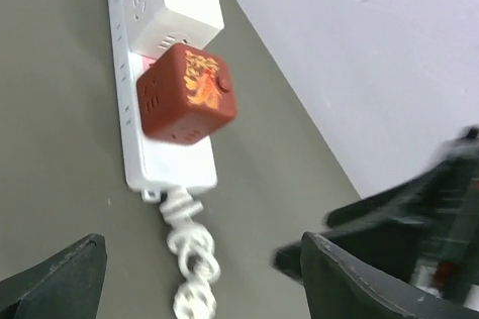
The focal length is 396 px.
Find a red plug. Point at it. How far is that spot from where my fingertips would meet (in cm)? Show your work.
Where the fingertips would meet: at (201, 243), depth: about 14.9 cm
Red plug: at (185, 94), depth: about 27.8 cm
Ahead = object depth - fingertip depth = 27.8 - 14.9 = 12.9 cm
Right of the fingertips: about -1.1 cm
Down from the fingertips: about -8.8 cm
Total distance = sqrt(ahead^2 + right^2 + down^2) = sqrt(12.9^2 + (-1.1)^2 + (-8.8)^2) = 15.7 cm
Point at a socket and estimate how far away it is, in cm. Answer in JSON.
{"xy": [169, 163], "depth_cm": 32.5}
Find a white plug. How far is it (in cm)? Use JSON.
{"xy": [179, 5], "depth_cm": 30.8}
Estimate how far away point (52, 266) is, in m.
0.11
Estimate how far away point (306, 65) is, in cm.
57.1
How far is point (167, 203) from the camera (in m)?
0.33
